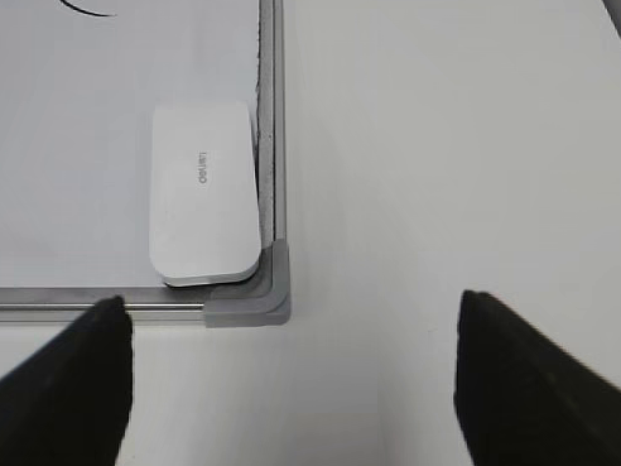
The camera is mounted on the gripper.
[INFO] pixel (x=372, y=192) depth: 397 mm
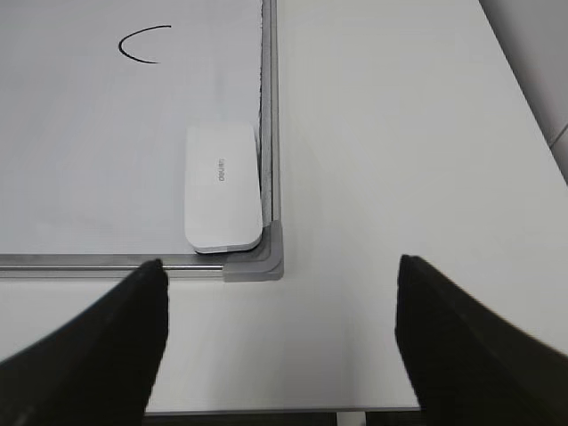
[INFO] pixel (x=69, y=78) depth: 462 mm
